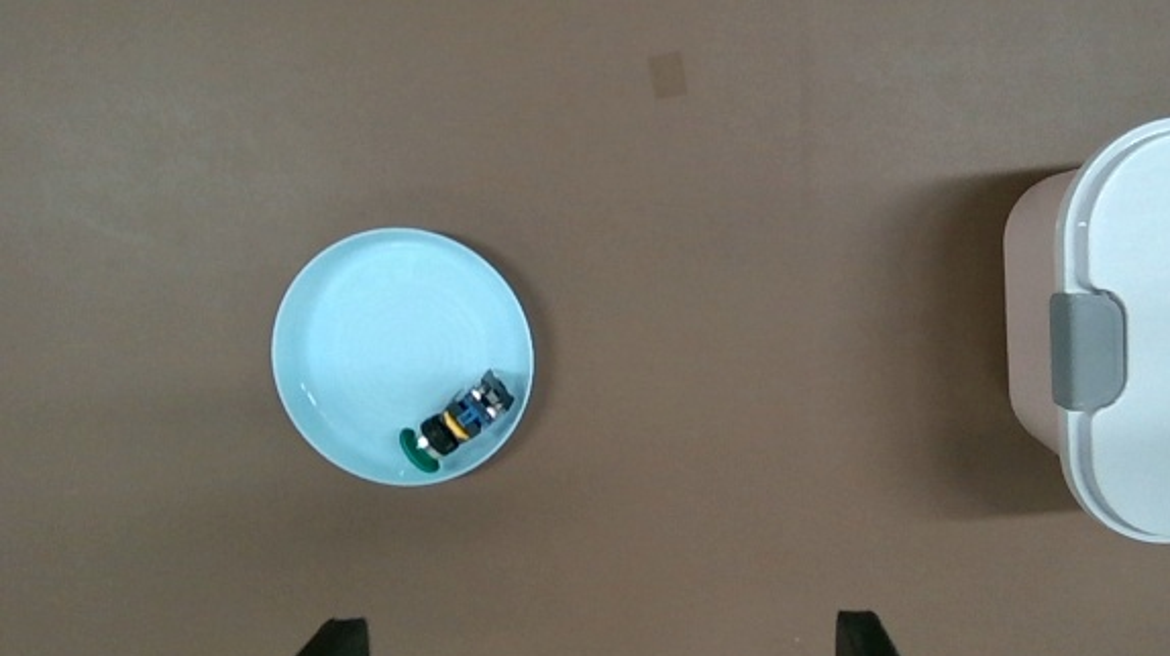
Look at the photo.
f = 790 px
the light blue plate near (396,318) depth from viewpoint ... 57.1 centimetres
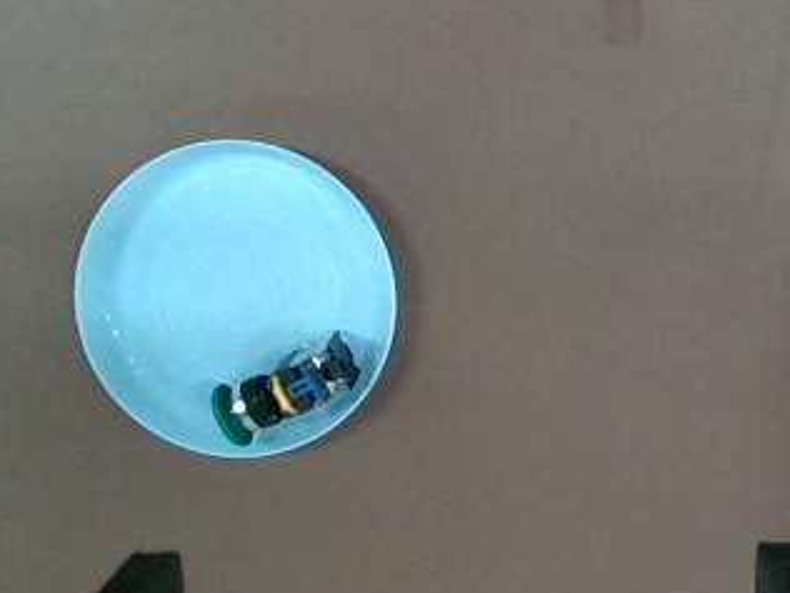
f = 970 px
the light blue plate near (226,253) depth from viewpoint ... 56.9 centimetres
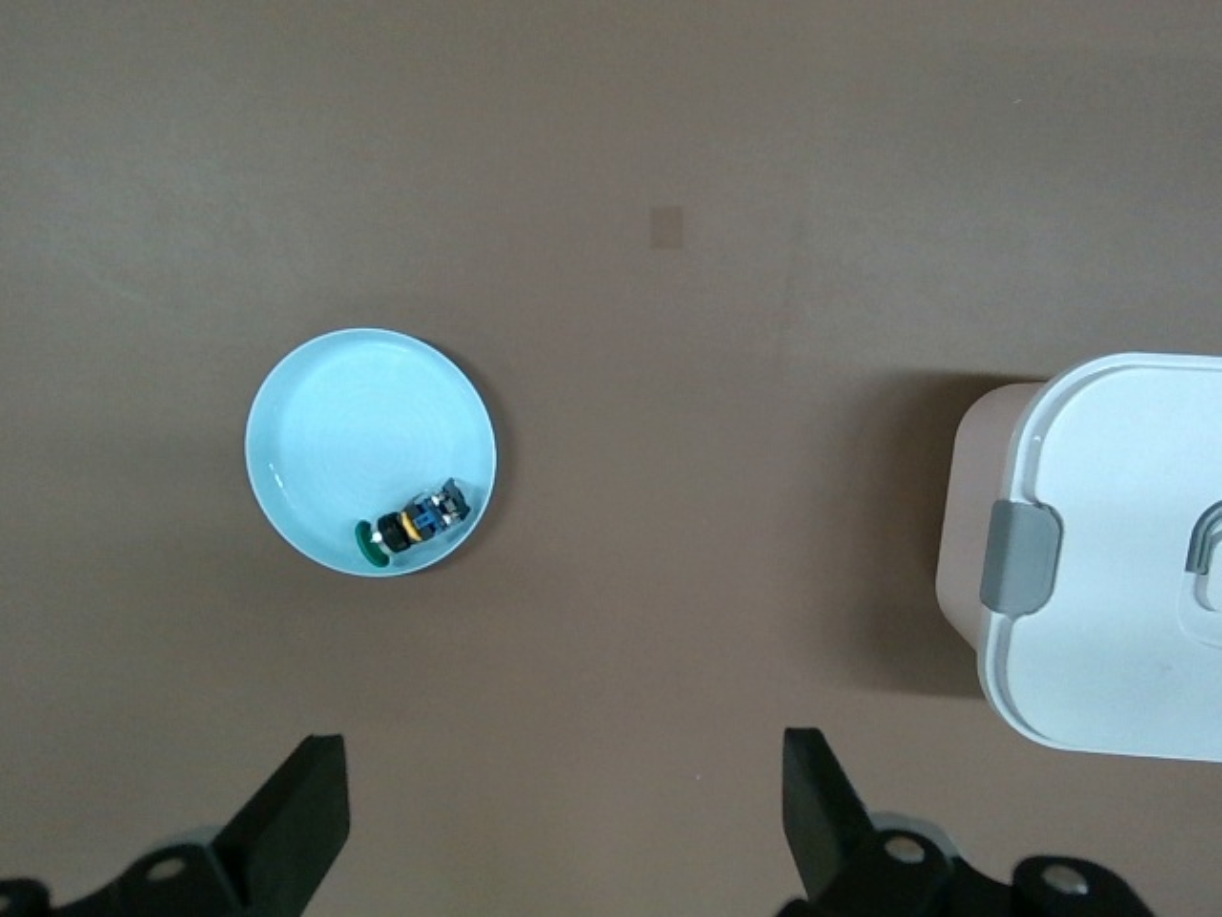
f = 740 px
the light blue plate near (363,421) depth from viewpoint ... 55.7 centimetres
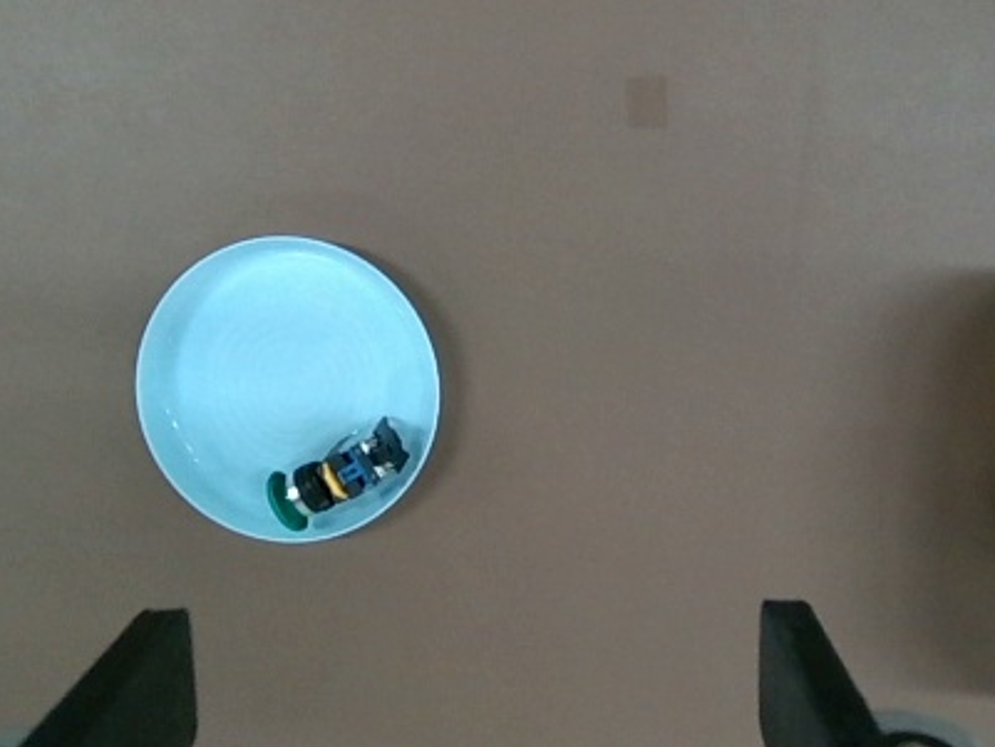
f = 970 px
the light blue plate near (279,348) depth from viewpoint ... 58.8 centimetres
